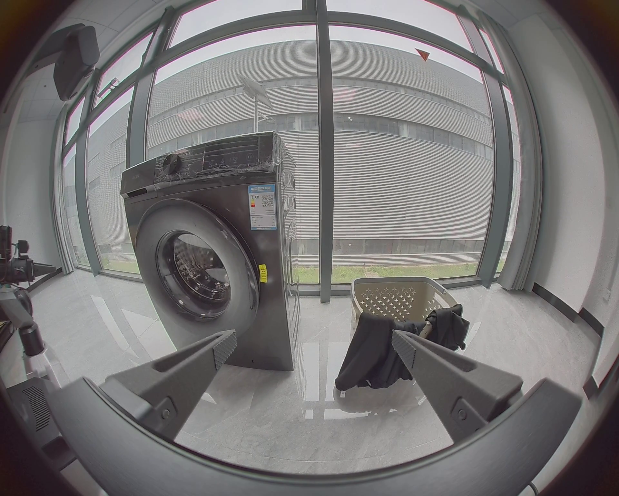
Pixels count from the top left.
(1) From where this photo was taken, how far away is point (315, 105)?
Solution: Roughly 81.3 centimeters from the viewpoint.
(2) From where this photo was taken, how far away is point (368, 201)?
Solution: Roughly 99.1 centimeters from the viewpoint.
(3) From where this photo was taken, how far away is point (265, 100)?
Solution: Roughly 79.7 centimeters from the viewpoint.
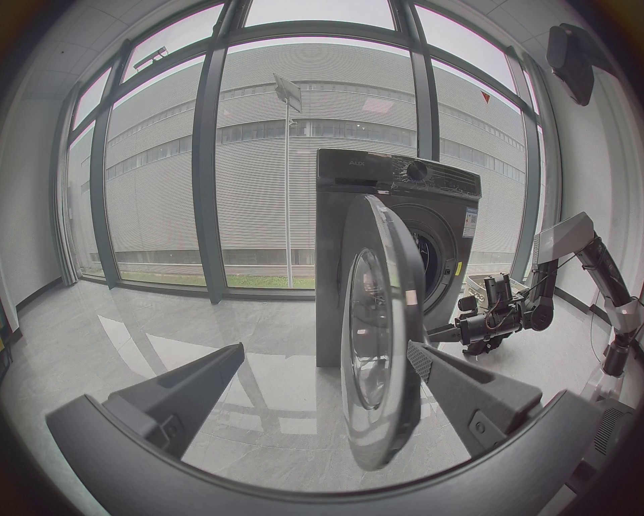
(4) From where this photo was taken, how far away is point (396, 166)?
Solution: Roughly 43.5 centimeters from the viewpoint.
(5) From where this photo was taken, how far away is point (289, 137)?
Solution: Roughly 94.7 centimeters from the viewpoint.
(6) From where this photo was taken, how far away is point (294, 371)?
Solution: Roughly 66.7 centimeters from the viewpoint.
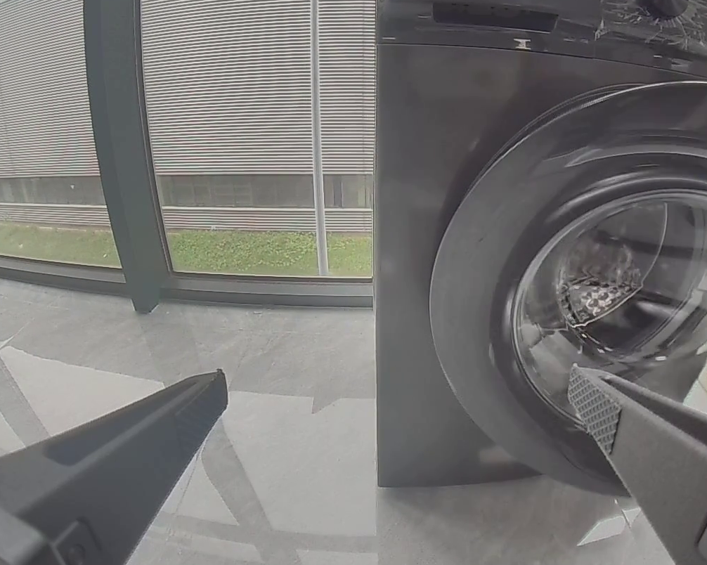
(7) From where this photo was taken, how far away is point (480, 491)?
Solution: Roughly 62.5 centimeters from the viewpoint.
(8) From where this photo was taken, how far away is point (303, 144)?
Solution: Roughly 96.1 centimeters from the viewpoint.
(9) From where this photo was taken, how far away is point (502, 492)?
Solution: Roughly 61.7 centimeters from the viewpoint.
